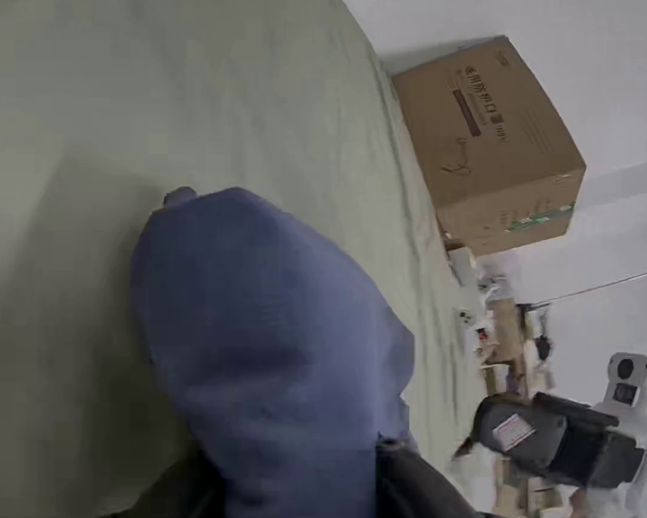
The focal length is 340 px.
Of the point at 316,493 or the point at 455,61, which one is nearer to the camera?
the point at 316,493

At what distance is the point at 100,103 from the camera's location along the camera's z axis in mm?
105

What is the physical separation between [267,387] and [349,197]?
10.43 inches

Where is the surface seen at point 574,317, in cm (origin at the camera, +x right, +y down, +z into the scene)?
(244.0, 50.6, 268.4)

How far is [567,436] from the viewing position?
0.462 feet

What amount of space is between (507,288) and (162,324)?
162.2 cm

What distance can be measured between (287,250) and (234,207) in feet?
0.059

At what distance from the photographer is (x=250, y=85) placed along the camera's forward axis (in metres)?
0.212

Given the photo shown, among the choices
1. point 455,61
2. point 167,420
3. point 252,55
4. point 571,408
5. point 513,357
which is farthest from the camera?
point 513,357

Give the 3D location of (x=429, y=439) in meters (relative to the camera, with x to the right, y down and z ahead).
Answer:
(0.136, 0.221, 0.370)

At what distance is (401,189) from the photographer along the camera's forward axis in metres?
0.566

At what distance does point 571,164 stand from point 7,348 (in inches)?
43.35

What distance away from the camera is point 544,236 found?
45.49 inches

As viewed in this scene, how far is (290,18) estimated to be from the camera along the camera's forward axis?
0.339 meters

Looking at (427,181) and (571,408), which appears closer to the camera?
(571,408)

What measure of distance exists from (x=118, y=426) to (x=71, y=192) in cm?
7.7

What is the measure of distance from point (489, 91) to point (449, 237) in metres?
0.522

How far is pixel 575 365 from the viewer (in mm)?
2559

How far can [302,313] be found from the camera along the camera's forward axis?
79mm

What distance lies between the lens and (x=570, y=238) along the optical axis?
6.978 ft

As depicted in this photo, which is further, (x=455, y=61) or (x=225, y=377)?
(x=455, y=61)

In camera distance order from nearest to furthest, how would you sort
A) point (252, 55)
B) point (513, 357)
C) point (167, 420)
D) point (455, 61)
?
point (167, 420) < point (252, 55) < point (455, 61) < point (513, 357)

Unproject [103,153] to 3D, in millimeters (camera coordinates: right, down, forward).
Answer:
(-80, -41, 104)
